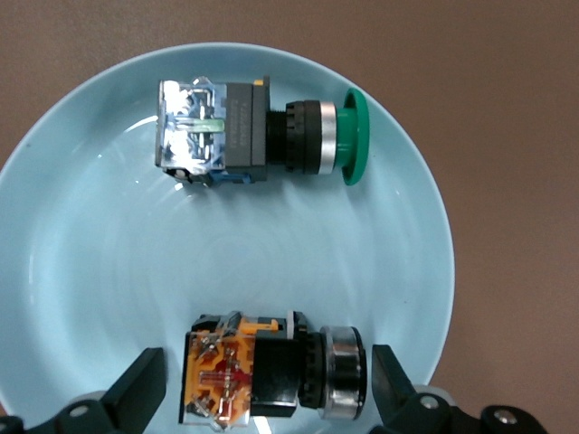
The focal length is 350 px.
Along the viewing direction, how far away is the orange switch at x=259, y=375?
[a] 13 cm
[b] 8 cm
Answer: a
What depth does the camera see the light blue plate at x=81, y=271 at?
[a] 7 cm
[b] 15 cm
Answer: b
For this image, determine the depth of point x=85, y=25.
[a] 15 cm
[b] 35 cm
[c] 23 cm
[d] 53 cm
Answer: a
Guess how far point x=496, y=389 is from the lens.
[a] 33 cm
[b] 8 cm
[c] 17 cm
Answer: c
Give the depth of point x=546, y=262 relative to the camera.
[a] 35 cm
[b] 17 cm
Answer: b
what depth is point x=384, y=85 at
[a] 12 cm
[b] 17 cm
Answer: b
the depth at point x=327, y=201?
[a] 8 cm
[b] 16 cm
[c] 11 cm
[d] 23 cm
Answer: b
